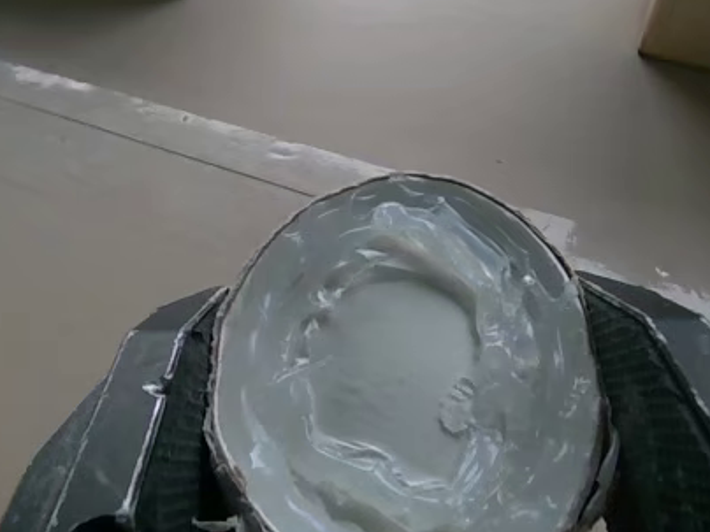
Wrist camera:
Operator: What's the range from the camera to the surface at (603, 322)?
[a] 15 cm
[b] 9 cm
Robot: [b]
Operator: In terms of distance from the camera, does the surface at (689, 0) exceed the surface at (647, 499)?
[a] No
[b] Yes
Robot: [b]
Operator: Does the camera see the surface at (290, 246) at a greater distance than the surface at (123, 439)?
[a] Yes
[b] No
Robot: [a]
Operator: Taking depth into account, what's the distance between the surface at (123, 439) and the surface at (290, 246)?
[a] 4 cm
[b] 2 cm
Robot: [a]
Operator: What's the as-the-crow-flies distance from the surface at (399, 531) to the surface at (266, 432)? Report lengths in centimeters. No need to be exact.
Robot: 2 cm
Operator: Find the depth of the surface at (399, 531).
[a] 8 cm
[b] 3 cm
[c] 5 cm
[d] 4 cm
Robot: [a]
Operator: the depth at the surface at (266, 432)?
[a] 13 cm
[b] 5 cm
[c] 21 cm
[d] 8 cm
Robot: [d]
